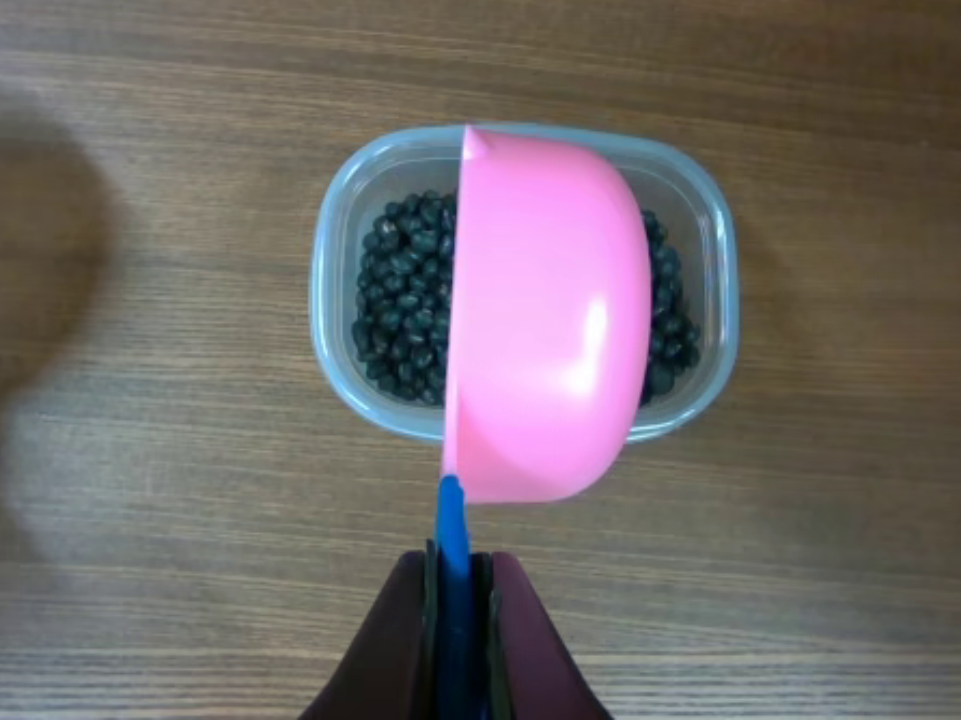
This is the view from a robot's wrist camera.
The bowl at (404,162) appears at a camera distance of 26.9 cm.
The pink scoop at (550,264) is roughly 3.1 cm across.
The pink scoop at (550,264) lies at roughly 10.5 cm from the camera.
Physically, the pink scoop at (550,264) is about 5.9 cm in length.
